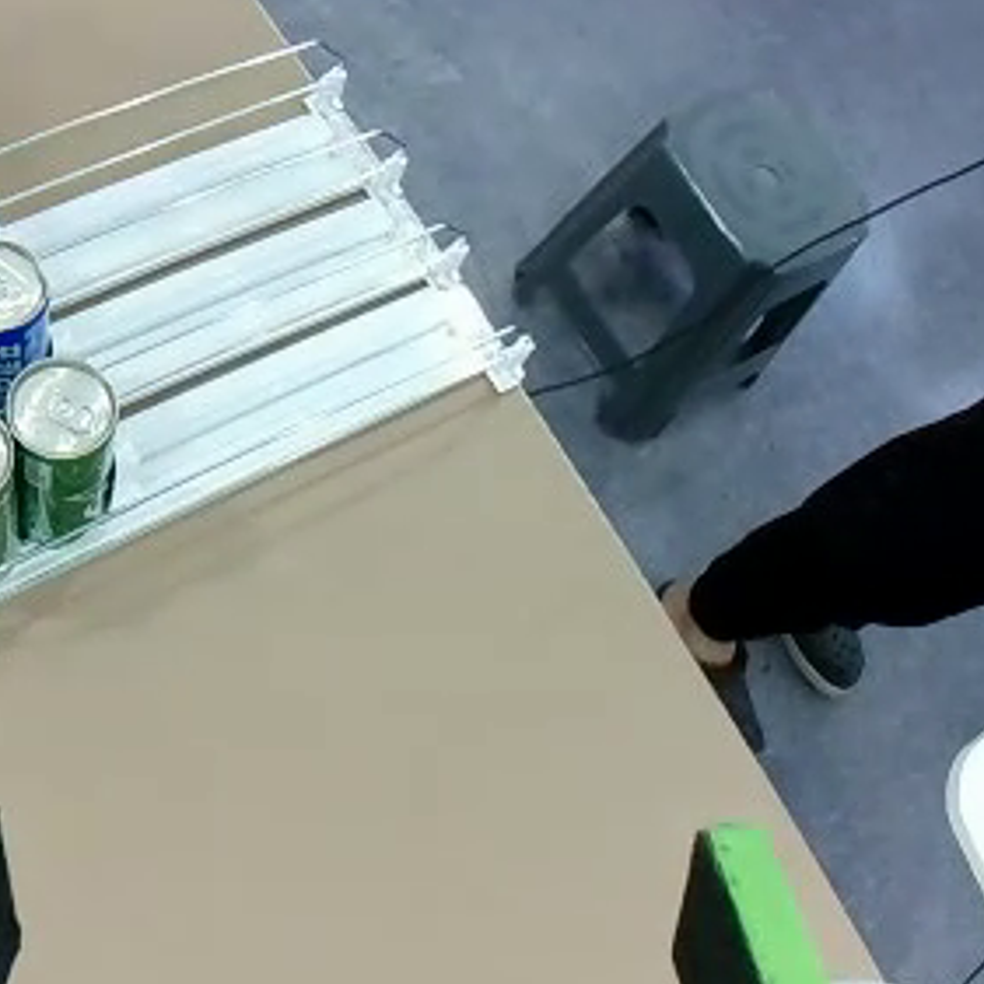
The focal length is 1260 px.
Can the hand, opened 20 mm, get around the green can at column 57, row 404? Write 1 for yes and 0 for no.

0

